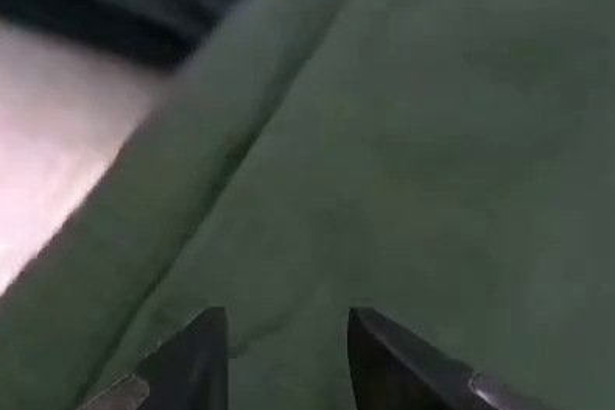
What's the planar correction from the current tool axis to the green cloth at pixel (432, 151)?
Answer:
5cm right, 3cm up.
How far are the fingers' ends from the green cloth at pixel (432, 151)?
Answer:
9cm.
